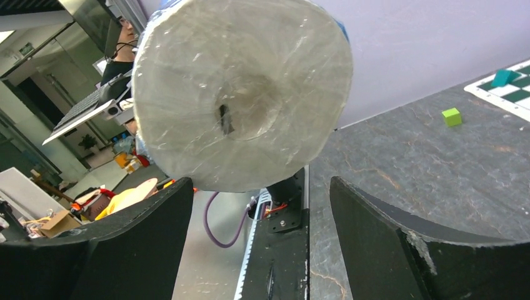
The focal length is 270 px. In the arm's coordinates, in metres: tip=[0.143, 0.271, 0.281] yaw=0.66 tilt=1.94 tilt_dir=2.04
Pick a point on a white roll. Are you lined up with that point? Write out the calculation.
White roll: pixel (244, 71)
Spot straight below the gripper: (261, 181)
Gap right in the picture ~ 0.018 m (measured parallel to the ground, though from here the point appears left of the landing spot)
Gap up in the picture ~ 0.001 m
Picture right, in the arm's axes = (cos(yaw), sin(yaw)) = (cos(0.66), sin(0.66)) = (0.790, 0.613)
Picture up, in the arm's axes = (-sin(yaw), cos(yaw)) = (-0.613, 0.790)
Move = gap right * picture right + gap up * picture up = 0.018 * (0.790, 0.613) + 0.001 * (-0.613, 0.790) = (0.014, 0.012) m
New position = tip + move = (0.143, 0.271) + (0.014, 0.012) = (0.157, 0.283) m
Length of the move = sqrt(0.014**2 + 0.012**2) = 0.018 m
Lined up (within 0.02 m)? 0.018 < 0.02, so yes
